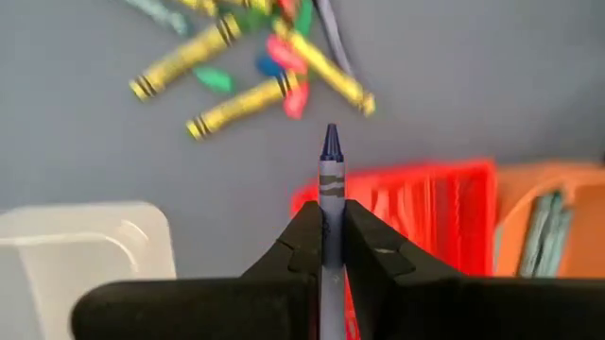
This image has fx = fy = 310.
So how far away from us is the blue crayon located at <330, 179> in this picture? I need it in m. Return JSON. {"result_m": 0.098}
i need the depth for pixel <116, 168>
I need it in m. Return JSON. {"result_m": 0.211}
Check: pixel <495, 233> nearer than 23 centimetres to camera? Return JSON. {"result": true}
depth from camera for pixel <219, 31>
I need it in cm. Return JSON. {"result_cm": 18.6}
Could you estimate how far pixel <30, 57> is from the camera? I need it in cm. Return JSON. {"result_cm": 18.9}
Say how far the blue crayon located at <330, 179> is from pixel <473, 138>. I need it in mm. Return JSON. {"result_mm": 169}
